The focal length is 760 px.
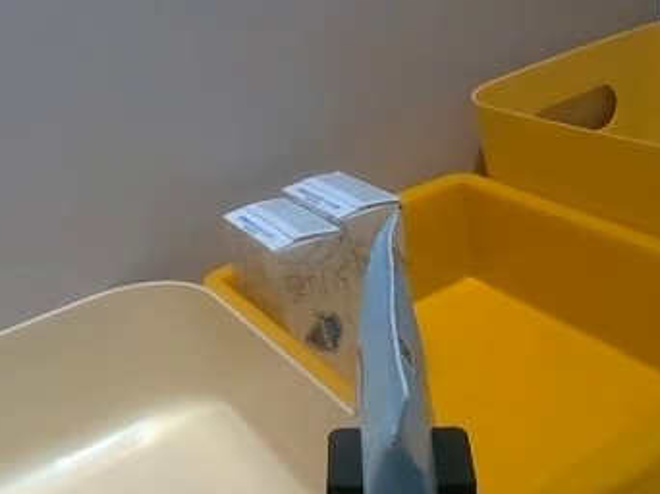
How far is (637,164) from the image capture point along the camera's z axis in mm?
345

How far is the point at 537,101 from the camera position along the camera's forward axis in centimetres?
48.8

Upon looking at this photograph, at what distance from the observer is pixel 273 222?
0.365 metres

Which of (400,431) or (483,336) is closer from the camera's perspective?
(400,431)

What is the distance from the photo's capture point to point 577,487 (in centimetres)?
22.2

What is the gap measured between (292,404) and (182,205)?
13.5 centimetres

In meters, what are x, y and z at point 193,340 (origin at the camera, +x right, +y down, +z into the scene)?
(-0.070, 0.049, 0.392)

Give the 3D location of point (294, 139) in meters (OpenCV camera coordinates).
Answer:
(-0.019, -0.058, 0.422)

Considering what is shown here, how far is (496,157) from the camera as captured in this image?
436mm

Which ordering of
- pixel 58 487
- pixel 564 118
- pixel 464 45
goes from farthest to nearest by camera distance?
pixel 564 118, pixel 464 45, pixel 58 487

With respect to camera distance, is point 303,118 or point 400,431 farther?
point 303,118

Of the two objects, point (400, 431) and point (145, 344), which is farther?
point (145, 344)

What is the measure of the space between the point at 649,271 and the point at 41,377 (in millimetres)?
300

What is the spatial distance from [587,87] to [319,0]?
0.206 m

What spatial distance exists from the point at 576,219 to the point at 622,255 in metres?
0.034

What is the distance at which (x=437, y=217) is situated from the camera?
46.0cm

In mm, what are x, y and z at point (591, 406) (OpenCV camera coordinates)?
(127, 77, 358)

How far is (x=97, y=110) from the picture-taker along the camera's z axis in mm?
366

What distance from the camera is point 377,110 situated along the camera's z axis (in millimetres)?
442

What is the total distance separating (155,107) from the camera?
380 millimetres

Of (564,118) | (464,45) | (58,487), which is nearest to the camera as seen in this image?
(58,487)

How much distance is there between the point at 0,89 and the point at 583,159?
0.271 metres

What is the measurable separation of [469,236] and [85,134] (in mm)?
231
